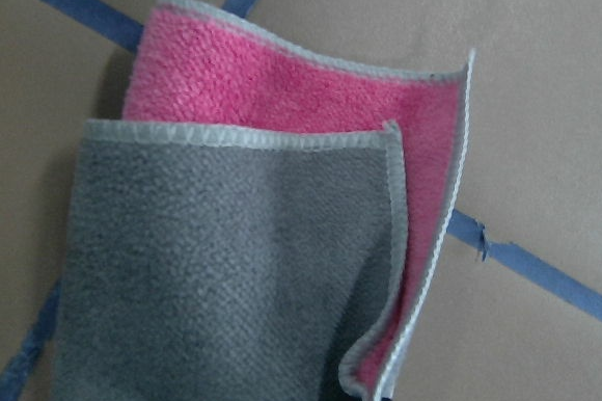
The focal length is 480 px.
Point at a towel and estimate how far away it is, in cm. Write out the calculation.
Position in the image: (236, 252)
Opposite edges: (66, 266), (402, 270)
Span in pixels = sqrt((402 - 66)**2 + (270 - 266)**2) = 336 px
Actual span ~ 10.4 cm
Distance = focal length * actual span / span in pixels = 480 * 10.4 / 336 = 14.9 cm
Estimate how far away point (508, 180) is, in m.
0.20
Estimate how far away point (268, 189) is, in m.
0.16
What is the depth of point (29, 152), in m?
0.16
